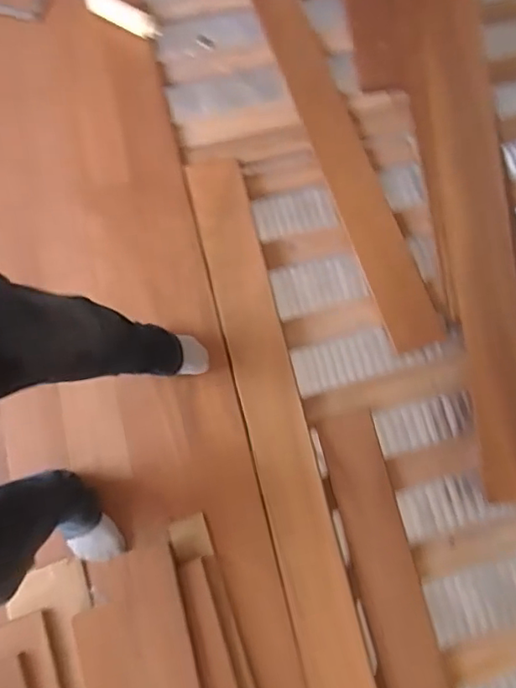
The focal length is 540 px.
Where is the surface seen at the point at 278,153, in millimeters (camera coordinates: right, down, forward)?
(65, -549, 1559)

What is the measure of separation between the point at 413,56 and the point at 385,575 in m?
1.51

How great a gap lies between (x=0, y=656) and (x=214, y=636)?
46.5 cm

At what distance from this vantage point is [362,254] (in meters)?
1.54

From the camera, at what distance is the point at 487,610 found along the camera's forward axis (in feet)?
4.25

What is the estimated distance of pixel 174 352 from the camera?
4.445ft

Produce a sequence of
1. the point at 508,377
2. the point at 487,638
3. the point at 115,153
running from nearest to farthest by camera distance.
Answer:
the point at 487,638
the point at 508,377
the point at 115,153

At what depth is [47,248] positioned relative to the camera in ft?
5.43

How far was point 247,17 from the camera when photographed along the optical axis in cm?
178.1

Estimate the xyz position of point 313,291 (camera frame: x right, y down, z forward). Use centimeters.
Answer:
(15.9, -14.7, 150.4)

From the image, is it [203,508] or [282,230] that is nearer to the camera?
[203,508]

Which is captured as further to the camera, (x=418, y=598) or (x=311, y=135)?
(x=311, y=135)

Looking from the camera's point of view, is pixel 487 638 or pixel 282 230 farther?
pixel 282 230

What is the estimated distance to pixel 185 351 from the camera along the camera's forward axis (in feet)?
4.48

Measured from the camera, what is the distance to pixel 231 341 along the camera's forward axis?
1428mm

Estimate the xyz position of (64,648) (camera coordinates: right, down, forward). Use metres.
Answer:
(-0.425, 0.678, 1.279)

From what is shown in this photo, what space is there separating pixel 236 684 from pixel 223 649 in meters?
0.08

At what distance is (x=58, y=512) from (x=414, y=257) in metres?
1.08

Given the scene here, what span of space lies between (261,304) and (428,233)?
517mm

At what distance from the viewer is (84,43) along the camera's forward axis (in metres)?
1.72

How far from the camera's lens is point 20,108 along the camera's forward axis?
5.785ft

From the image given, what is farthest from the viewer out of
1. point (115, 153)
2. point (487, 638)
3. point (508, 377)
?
point (115, 153)

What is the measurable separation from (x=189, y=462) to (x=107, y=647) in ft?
1.44
